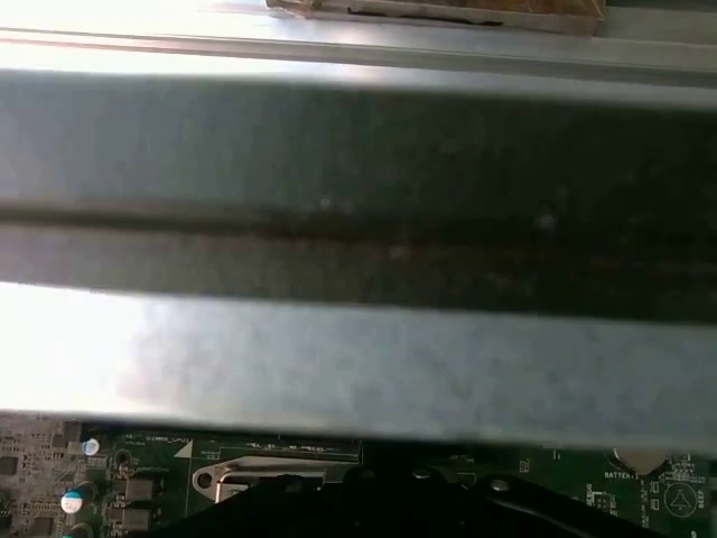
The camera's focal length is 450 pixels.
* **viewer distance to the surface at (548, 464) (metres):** 0.166
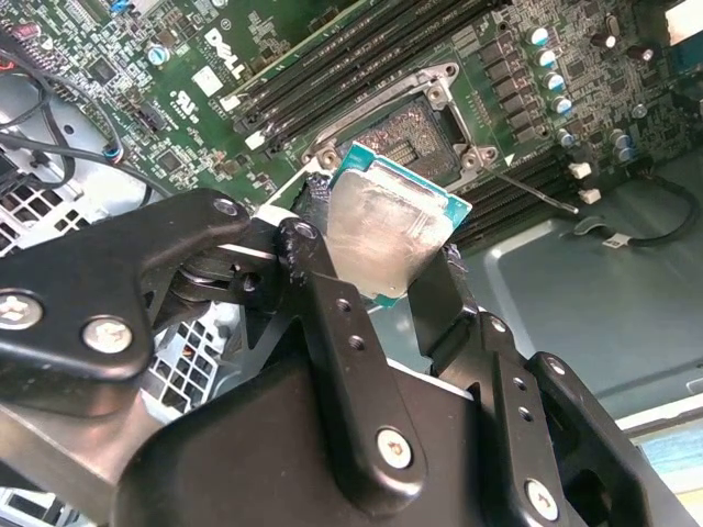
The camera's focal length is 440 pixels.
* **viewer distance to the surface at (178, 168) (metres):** 0.270
